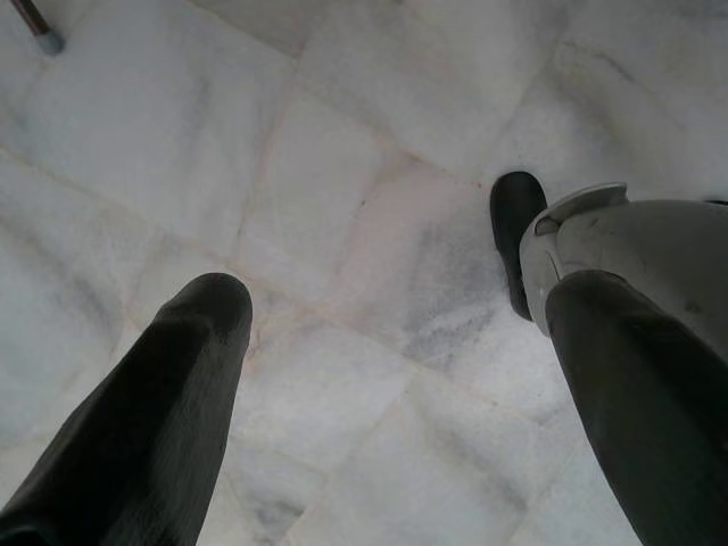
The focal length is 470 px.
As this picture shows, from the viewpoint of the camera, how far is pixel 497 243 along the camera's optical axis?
0.58 m

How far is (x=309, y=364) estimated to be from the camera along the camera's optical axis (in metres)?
0.64

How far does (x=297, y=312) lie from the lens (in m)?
0.63

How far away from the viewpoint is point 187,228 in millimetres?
624

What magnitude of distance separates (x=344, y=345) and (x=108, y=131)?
42.5 cm

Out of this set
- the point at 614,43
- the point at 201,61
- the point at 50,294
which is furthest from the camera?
the point at 50,294

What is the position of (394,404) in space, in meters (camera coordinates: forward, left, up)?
(0.635, -0.037, -0.181)

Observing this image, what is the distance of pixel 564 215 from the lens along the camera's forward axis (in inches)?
12.12

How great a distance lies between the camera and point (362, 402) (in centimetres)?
63.9

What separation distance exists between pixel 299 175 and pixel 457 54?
243mm

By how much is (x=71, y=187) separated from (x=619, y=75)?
0.72 m

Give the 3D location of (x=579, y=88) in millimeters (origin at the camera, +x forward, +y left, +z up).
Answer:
(545, -251, 218)

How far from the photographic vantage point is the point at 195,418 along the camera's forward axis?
0.227 ft

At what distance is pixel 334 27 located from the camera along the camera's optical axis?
56.7 centimetres

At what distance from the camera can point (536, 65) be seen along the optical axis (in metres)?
0.55

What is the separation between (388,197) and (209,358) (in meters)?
0.53

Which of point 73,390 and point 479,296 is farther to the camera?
point 73,390

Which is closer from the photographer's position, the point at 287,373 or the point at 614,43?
the point at 614,43

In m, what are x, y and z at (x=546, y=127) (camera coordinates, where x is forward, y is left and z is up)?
(0.556, -0.216, 0.174)

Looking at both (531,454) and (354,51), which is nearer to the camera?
(354,51)

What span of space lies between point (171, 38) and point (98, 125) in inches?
6.00

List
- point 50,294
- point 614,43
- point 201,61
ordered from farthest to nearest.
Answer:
point 50,294, point 201,61, point 614,43

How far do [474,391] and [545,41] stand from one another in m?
0.44
